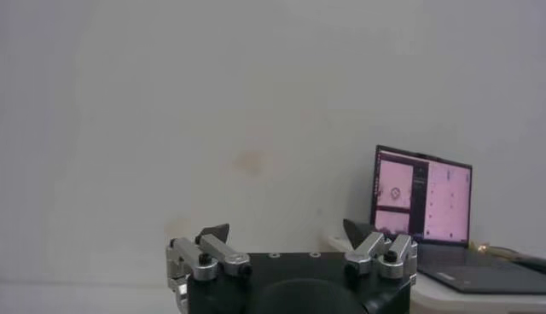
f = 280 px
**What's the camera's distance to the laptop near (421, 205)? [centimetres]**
75.6 centimetres.

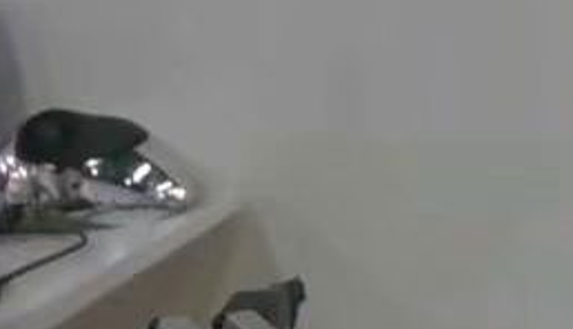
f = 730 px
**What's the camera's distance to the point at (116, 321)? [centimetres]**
87.3 centimetres.

